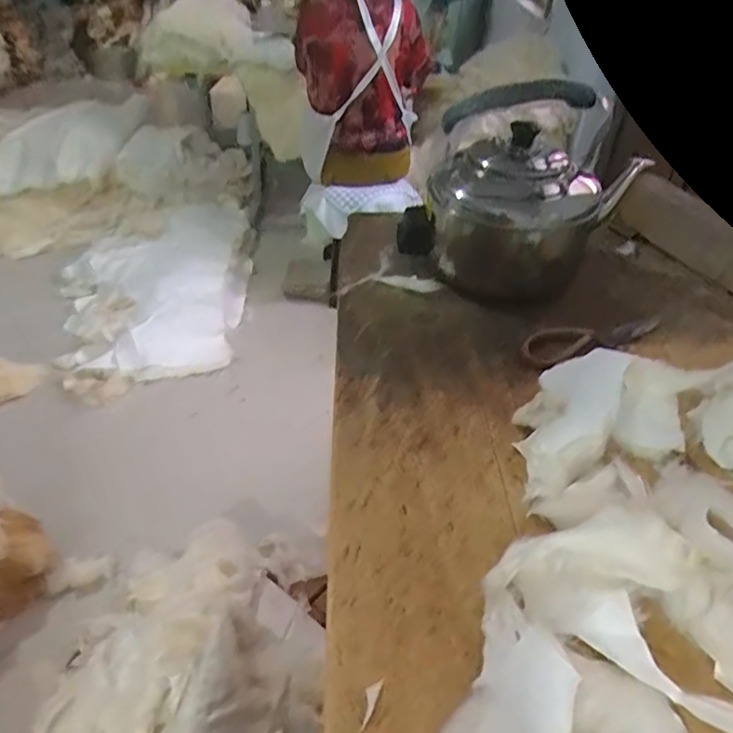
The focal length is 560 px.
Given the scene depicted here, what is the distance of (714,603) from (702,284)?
523 millimetres

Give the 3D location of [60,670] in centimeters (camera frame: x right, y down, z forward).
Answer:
(-66.1, 65.7, 121.4)

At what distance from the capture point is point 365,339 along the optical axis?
25.86 inches

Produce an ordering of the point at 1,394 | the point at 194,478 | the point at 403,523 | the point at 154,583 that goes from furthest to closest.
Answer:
the point at 194,478, the point at 1,394, the point at 154,583, the point at 403,523

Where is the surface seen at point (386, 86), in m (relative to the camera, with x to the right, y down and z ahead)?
(0.070, -0.974, 1.957)

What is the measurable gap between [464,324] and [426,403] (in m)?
0.161

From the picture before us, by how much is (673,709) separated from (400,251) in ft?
1.897

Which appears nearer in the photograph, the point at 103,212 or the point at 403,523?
the point at 403,523

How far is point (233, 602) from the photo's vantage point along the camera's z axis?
1047 mm

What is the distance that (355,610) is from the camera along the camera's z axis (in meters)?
0.414

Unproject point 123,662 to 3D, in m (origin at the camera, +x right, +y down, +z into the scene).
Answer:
(-0.434, 0.529, 1.003)

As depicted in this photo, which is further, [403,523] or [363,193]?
[363,193]

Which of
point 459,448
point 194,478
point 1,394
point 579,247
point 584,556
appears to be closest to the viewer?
point 584,556

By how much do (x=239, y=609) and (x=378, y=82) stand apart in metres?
1.699

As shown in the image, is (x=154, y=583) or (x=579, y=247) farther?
(x=154, y=583)

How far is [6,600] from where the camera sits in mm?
1307

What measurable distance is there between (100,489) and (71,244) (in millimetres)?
1052

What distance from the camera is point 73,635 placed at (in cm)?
128.1

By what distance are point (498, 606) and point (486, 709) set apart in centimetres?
6.5

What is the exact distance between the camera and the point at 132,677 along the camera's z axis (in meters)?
0.988

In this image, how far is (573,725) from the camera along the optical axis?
339 millimetres

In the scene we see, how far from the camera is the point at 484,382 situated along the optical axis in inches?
24.20

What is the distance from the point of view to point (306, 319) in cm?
197.5
